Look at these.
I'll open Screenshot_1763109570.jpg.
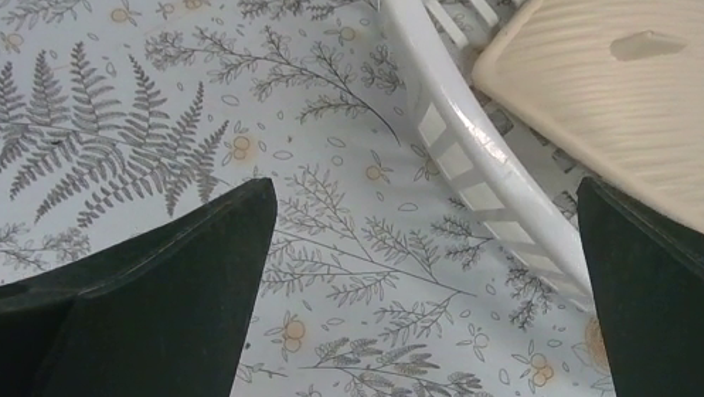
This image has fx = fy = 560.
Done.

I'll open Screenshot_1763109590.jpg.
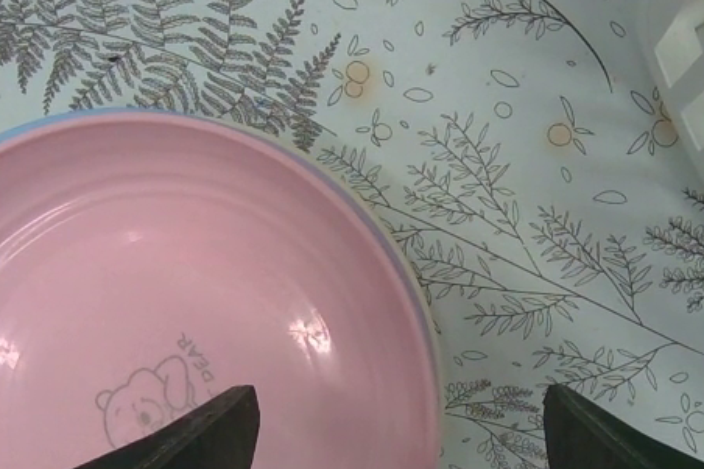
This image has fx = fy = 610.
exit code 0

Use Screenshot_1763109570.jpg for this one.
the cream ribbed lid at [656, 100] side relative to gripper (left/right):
right
